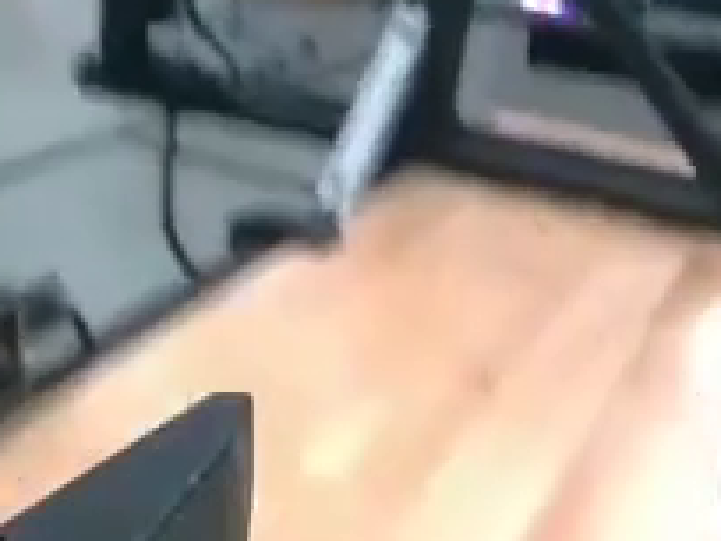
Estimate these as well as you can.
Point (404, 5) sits 74.5 centimeters from the camera.
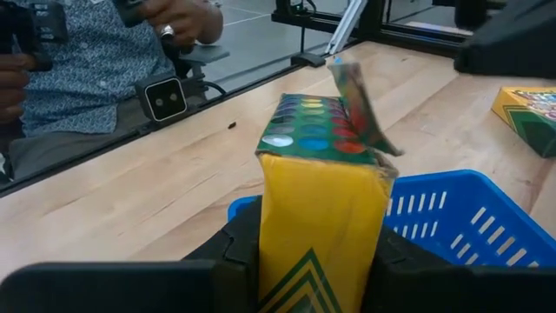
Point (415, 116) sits 32.9 centimeters from the camera.
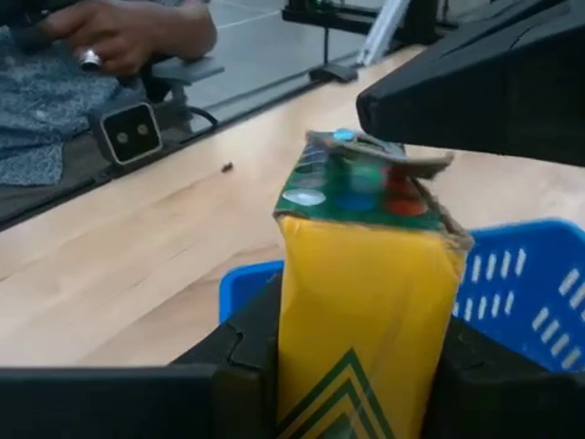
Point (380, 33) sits 50.0 centimeters from the camera.
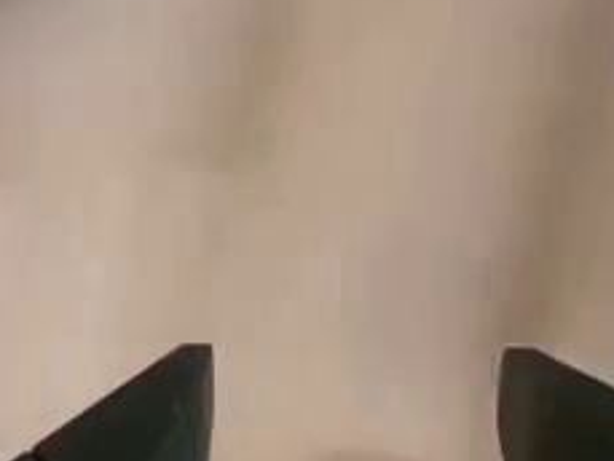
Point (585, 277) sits 37.1 centimeters from the camera.
